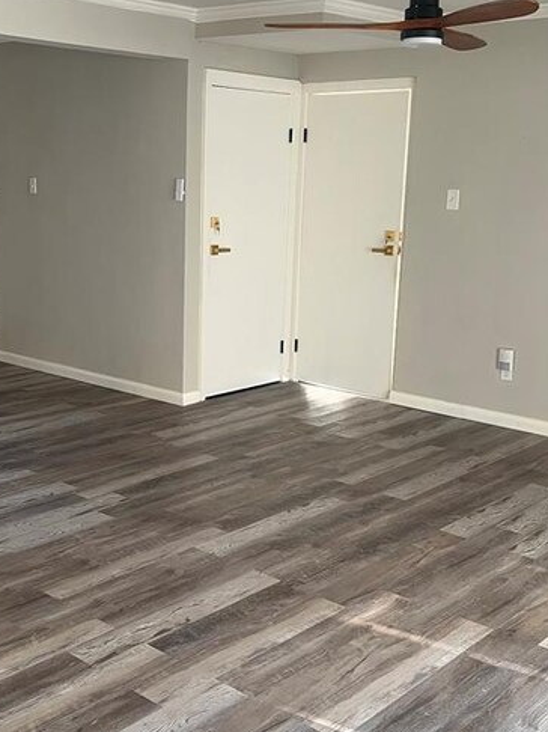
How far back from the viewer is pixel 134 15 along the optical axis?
515 centimetres

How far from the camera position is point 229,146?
230 inches

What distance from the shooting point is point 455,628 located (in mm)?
3208

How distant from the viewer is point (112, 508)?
4151 millimetres

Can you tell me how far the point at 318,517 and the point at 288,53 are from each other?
3334mm

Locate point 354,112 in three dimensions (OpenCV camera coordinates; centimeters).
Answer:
(51, -162, 601)

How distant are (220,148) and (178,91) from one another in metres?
0.44

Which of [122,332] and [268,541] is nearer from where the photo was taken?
[268,541]

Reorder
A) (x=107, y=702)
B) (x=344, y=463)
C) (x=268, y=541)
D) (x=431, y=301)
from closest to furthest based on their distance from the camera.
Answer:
(x=107, y=702), (x=268, y=541), (x=344, y=463), (x=431, y=301)

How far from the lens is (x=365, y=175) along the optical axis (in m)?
6.02

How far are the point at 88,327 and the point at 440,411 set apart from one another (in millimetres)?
2412

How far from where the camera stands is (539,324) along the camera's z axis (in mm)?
5404

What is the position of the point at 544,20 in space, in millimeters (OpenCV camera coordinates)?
(1459, -1872, 5135)

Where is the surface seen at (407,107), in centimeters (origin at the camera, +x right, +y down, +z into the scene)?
(81, -158, 576)

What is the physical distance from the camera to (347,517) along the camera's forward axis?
4159 millimetres

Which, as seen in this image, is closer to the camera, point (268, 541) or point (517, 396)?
point (268, 541)

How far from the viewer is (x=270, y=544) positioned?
12.6 feet

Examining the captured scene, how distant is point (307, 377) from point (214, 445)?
5.29 feet

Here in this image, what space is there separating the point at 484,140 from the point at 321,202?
4.00 feet

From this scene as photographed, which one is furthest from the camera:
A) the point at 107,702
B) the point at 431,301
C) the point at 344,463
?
the point at 431,301

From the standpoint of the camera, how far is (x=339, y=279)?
627 centimetres

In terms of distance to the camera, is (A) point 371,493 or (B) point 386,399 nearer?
(A) point 371,493

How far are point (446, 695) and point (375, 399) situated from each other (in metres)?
3.45
